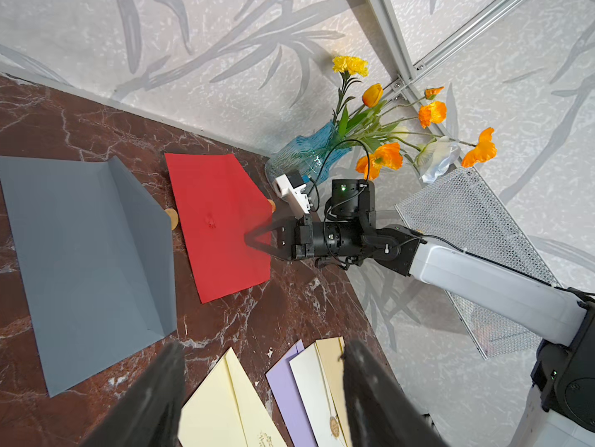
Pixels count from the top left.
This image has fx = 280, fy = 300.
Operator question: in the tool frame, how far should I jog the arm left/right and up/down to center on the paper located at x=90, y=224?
19.6 cm to the left and 8.1 cm down.
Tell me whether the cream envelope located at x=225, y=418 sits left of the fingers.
Yep.
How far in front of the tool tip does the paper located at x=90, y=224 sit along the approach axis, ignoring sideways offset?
20.6 cm.
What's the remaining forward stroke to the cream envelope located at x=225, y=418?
11.6 cm.
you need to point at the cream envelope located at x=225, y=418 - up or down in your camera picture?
Down.
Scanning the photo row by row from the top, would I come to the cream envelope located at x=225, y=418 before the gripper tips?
Nope.
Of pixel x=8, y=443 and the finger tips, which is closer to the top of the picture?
The finger tips.
